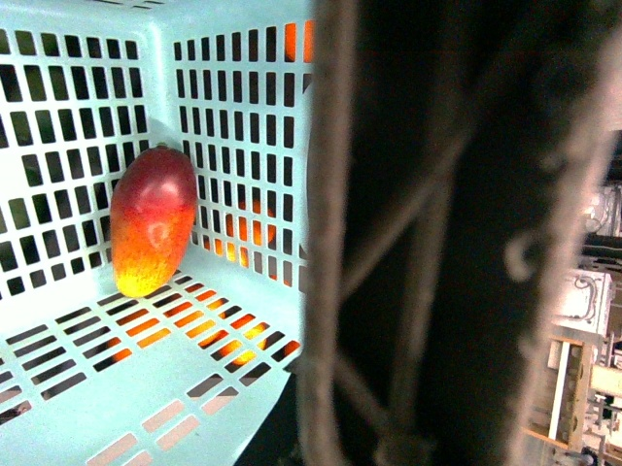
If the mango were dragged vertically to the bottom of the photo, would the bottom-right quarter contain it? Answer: no
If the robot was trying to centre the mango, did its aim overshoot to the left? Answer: no
